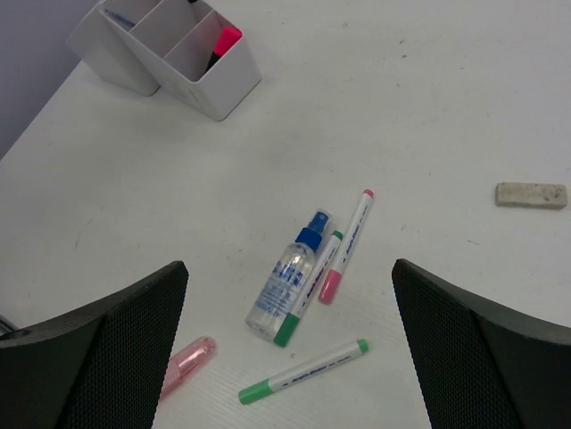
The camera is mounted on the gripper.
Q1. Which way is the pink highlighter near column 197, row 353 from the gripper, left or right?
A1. Left.

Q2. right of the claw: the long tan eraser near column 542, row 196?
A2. Yes.

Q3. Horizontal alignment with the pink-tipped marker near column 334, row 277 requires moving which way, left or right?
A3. Right.

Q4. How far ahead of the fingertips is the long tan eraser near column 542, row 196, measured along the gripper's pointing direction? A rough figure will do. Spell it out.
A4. Five inches.

